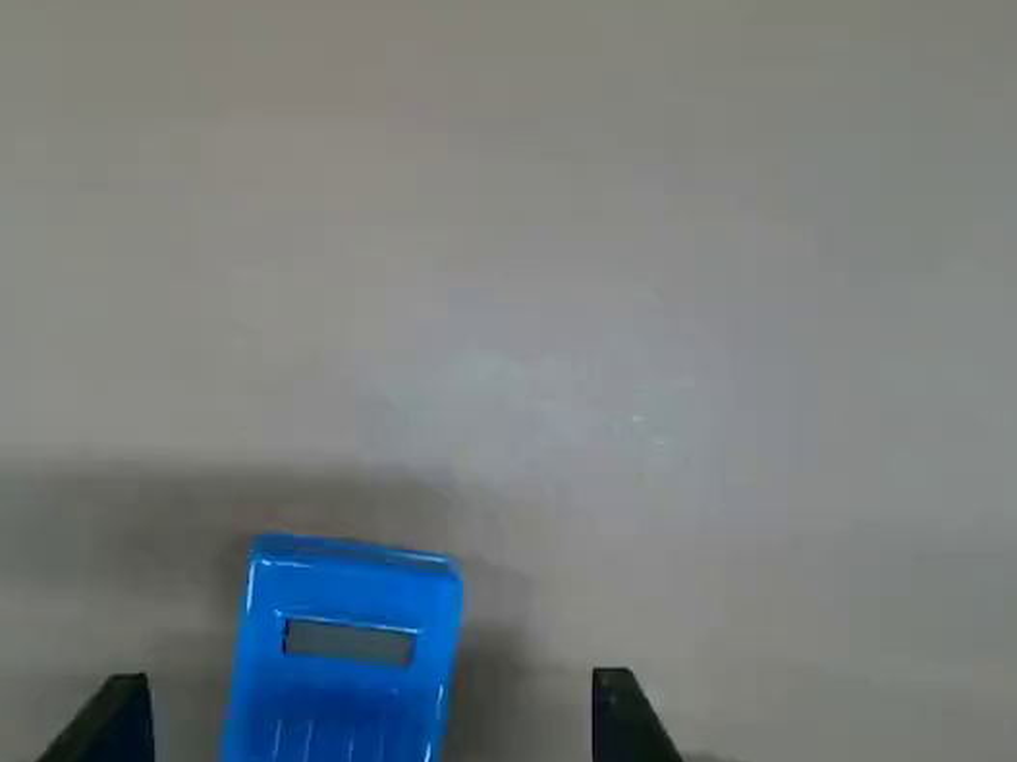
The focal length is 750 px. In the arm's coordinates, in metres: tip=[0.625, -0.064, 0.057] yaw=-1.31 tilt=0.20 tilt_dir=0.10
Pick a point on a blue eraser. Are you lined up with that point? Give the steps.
Blue eraser: pixel (350, 624)
Spot straight below the gripper: (380, 656)
Offset right in the image ≈ -0.007 m
Offset up in the image ≈ 0.007 m
Image right, in the arm's axes = (cos(yaw), sin(yaw)) = (cos(-1.31), sin(-1.31)) = (0.258, -0.966)
Image up, in the arm's axes = (-sin(yaw), cos(yaw)) = (0.966, 0.258)
Move = offset right × image right + offset up × image up = -0.007 × (0.258, -0.966) + 0.007 × (0.966, 0.258) = (0.005, 0.009) m
New position = tip + move = (0.625, -0.064) + (0.005, 0.009) = (0.630, -0.055) m
Distance to move = √(0.005² + 0.009²) = 0.010 m
Lined up (within 0.02 m)? 0.010 < 0.02, so yes
